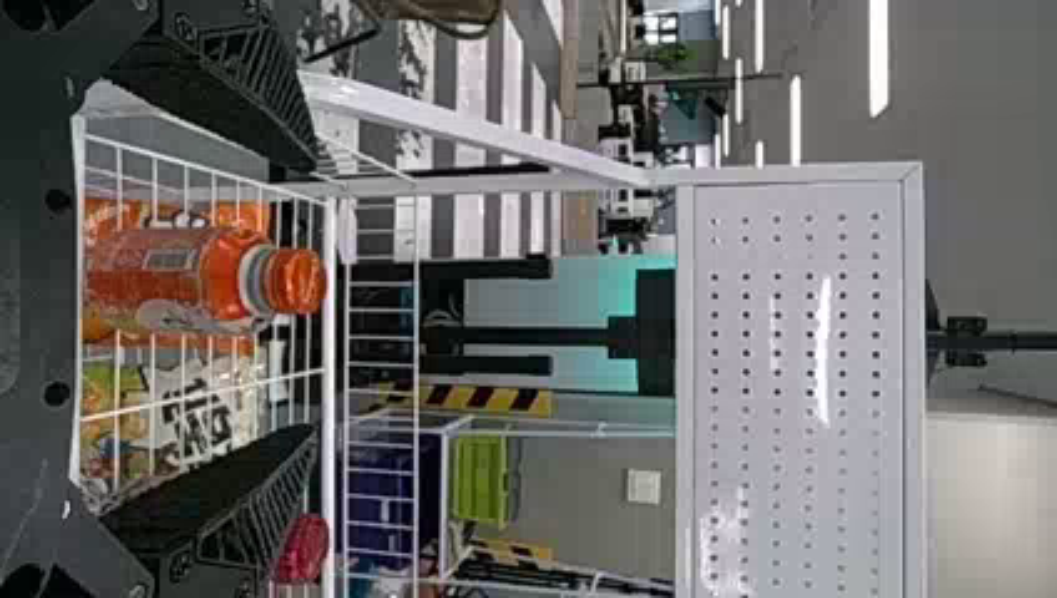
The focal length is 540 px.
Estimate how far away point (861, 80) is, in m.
3.885
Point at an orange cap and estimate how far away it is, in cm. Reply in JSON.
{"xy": [295, 287], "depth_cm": 29.7}
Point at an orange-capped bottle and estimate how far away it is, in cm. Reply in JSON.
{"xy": [188, 280], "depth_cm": 28.8}
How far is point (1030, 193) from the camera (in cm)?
215.6
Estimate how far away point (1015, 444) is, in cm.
176.2
